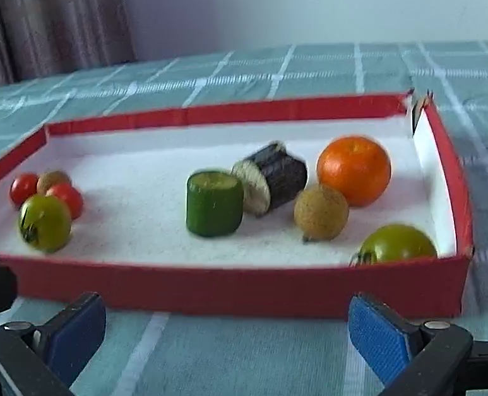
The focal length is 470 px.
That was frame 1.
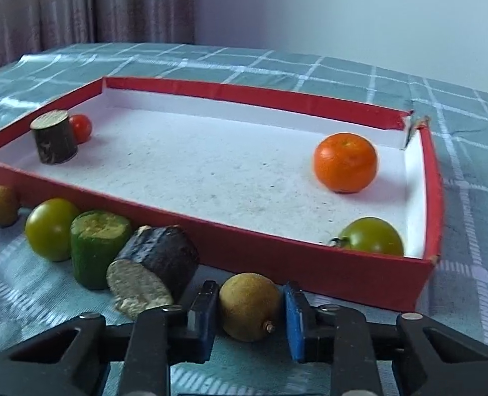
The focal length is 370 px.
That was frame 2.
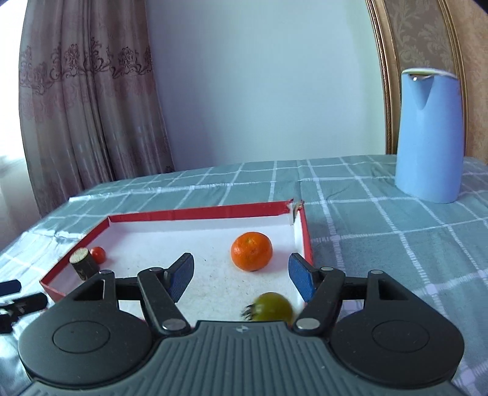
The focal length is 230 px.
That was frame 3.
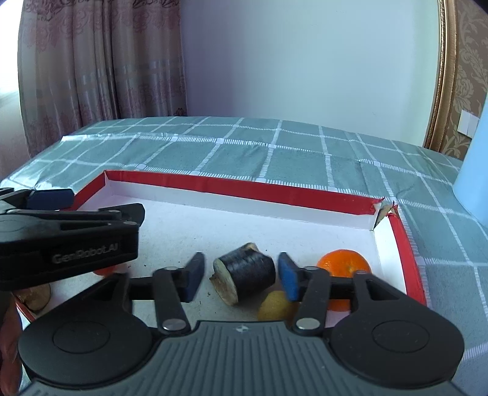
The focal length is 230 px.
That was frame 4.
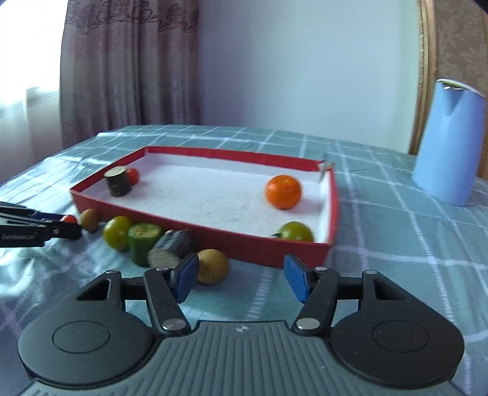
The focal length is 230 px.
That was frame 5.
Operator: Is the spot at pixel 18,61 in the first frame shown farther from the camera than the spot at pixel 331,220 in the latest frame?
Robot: Yes.
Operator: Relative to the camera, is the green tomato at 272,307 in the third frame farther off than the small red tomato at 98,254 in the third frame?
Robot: No.
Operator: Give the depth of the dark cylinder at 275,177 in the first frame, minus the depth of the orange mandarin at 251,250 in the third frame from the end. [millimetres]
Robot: 39 millimetres.
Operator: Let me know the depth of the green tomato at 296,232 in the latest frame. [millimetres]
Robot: About 187 millimetres.
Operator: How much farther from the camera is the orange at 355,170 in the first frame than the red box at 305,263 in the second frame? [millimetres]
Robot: 96 millimetres.
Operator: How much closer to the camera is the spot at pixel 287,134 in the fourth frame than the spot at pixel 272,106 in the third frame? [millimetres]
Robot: 606 millimetres.
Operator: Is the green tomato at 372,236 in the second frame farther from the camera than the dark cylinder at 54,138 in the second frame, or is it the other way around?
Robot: The dark cylinder.
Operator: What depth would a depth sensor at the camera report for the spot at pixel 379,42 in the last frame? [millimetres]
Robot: About 695 millimetres.
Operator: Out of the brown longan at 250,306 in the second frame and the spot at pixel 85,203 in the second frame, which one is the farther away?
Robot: The spot at pixel 85,203 in the second frame.
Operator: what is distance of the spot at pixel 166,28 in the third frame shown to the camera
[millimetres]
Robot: About 1015 millimetres.
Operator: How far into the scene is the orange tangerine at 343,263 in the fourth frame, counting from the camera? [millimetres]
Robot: About 138 millimetres.
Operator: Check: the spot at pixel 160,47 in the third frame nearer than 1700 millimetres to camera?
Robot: Yes.
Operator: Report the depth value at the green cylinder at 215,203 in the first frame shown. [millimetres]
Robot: About 261 millimetres.
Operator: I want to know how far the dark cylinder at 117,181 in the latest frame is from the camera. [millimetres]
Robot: About 281 millimetres.
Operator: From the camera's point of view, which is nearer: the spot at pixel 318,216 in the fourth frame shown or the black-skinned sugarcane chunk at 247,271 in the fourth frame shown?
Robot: The black-skinned sugarcane chunk at 247,271 in the fourth frame shown.
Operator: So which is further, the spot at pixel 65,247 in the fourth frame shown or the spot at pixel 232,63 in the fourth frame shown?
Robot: The spot at pixel 232,63 in the fourth frame shown.
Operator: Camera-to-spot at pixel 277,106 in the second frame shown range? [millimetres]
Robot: About 332 millimetres.
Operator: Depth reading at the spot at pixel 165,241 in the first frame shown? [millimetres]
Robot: About 273 millimetres.
